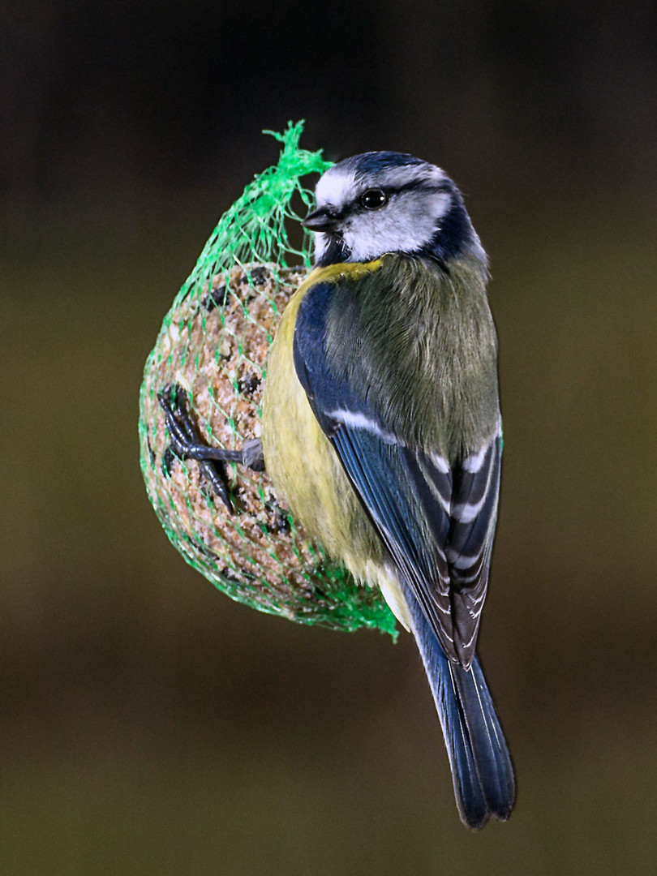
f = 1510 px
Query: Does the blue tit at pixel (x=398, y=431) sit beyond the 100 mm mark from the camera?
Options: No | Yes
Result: Yes
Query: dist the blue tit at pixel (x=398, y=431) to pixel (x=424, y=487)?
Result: 10 mm.
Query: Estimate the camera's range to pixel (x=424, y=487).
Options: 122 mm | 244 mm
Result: 244 mm
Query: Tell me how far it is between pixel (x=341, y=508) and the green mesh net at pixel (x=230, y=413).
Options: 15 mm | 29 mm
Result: 29 mm
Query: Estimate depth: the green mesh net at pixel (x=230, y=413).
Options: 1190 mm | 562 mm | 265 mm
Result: 265 mm
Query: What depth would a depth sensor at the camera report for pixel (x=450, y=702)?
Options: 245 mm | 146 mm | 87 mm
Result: 245 mm
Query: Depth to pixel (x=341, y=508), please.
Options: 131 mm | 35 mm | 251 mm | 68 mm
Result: 251 mm
